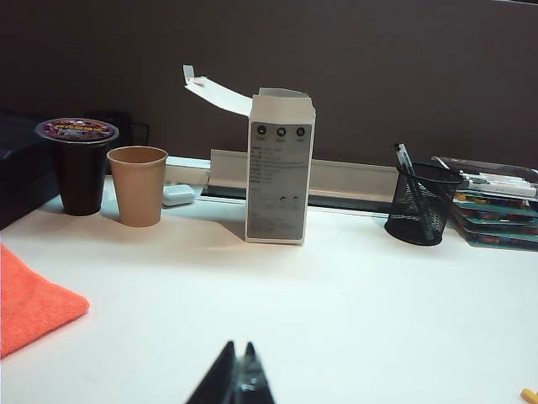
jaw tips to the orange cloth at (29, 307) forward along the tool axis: 7in
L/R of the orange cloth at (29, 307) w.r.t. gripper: left
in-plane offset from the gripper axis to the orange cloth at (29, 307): 8in left, 7in down
